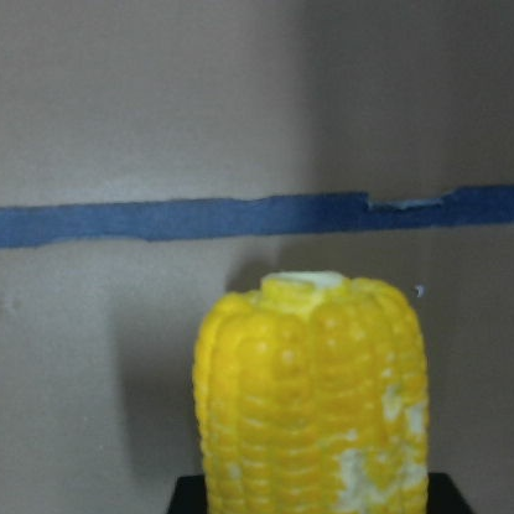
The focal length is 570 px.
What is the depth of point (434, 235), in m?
0.151
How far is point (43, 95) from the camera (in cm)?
13.8
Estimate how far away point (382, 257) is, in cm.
15.1
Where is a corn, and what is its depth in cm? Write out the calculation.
Location: (310, 384)
Edges: (201, 433), (425, 433)
Size in pixels = 425 − 201 = 224 px
Real size ≈ 4.6 cm
Depth = focal length × real size ÷ size in pixels = 570 × 4.6 ÷ 224 = 11.7 cm
